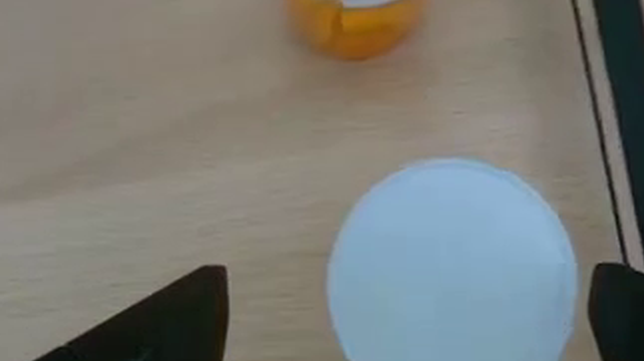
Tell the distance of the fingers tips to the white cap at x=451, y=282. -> I'd put it at 0.8 cm.
